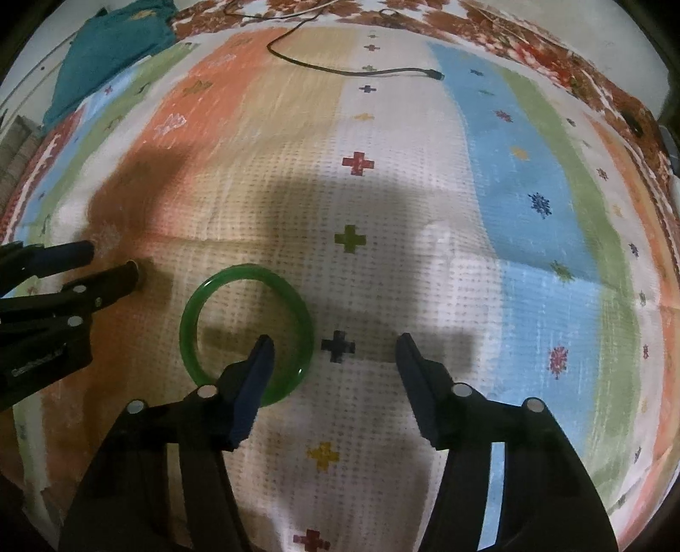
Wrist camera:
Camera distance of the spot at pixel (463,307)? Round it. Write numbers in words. Twelve centimetres.
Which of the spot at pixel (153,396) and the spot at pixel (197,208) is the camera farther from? The spot at pixel (197,208).
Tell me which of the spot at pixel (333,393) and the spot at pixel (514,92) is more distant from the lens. The spot at pixel (514,92).
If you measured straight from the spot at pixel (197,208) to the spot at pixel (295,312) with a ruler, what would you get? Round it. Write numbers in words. Ten centimetres.
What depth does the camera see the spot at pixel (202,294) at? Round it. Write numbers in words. Thirteen centimetres.
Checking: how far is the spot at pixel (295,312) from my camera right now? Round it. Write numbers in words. Twelve centimetres.
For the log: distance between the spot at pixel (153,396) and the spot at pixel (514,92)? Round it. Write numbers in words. Forty-eight centimetres.
